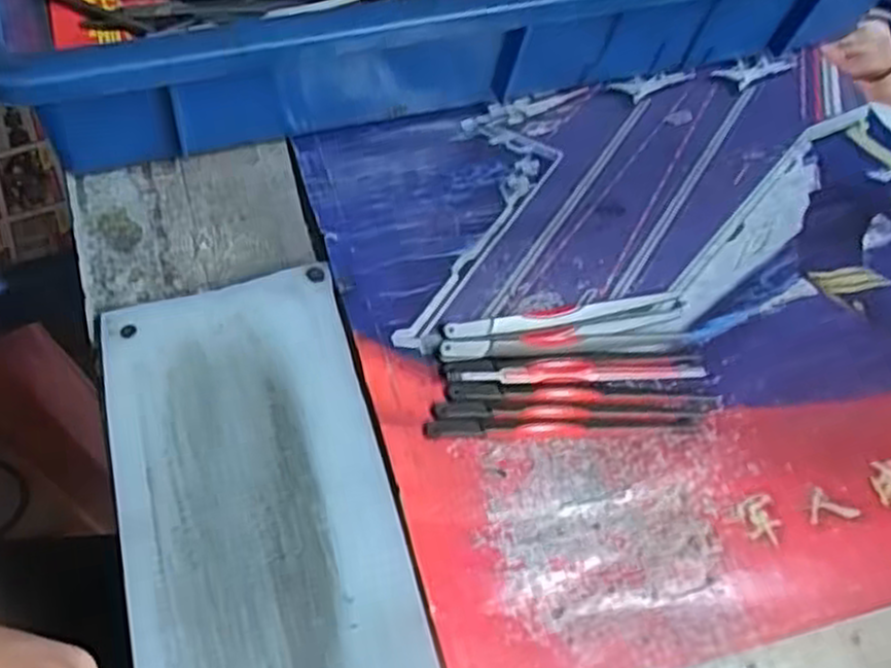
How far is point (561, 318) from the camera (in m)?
0.331
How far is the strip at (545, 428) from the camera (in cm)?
30.7
